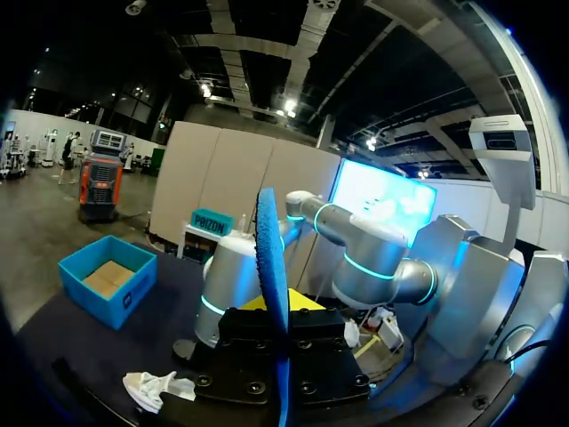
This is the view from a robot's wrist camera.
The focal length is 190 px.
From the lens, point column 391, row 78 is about 298 centimeters away.
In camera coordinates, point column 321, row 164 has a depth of 208 centimeters.
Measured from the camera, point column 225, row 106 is 681 centimeters away.
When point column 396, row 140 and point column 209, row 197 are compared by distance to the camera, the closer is point column 209, row 197.
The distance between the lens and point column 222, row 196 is 232 centimeters.
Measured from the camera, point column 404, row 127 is 468 centimeters away.
